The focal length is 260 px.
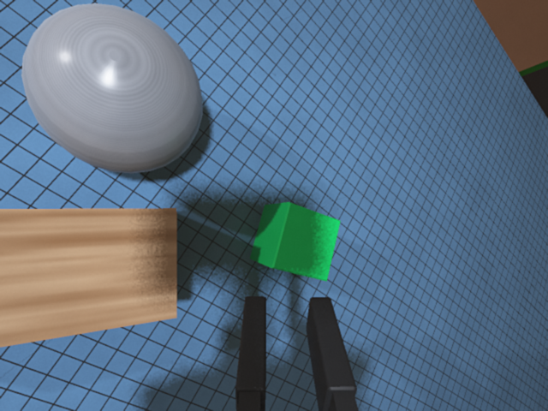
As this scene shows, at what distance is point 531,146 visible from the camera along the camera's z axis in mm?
336

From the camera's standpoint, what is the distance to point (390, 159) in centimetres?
23.1

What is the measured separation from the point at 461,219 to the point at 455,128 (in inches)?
3.70

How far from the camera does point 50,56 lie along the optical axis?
0.277ft

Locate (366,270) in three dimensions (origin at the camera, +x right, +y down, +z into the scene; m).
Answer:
(0.076, 0.053, 0.214)

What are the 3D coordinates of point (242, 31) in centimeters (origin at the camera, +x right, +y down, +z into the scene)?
(-2.1, -11.8, 17.8)

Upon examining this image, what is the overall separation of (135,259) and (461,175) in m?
0.304

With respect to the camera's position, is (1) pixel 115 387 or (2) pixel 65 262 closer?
(2) pixel 65 262

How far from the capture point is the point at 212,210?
165 millimetres

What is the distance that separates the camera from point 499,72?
312mm

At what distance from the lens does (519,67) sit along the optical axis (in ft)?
5.531

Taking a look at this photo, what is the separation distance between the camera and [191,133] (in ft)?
0.385

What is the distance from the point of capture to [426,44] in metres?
0.258

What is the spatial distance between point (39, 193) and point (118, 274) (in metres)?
0.066

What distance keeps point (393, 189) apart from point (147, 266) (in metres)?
0.202

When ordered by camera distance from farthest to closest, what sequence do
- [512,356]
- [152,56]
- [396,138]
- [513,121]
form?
[513,121]
[512,356]
[396,138]
[152,56]

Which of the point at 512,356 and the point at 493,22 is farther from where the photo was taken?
the point at 493,22
